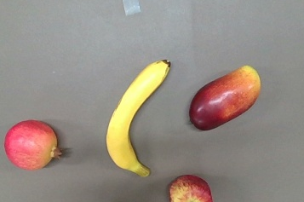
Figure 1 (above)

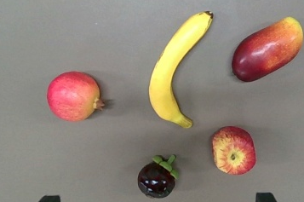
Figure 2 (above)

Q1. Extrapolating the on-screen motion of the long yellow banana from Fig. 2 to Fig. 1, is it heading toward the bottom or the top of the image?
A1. the bottom

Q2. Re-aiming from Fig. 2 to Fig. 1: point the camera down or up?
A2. up

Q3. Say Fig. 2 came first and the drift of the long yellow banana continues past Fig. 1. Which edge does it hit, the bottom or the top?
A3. the bottom

